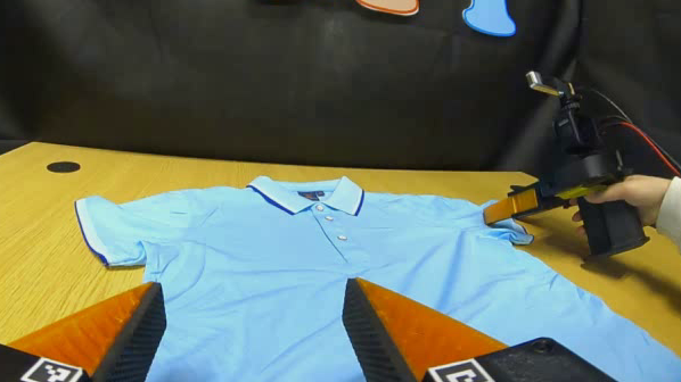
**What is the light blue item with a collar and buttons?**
It is a short-sleeved polo shirt.

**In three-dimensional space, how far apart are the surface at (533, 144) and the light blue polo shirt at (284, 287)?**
74.2 centimetres or so.

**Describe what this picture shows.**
A light blue polo shirt is spread out on a wooden table in front of a dark backdrop, with orange and black gripper fingers in the foreground and a hand holding another gripper device at the right.

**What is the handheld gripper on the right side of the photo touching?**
It appears to be touching or pinching the shirt's sleeve on the right.

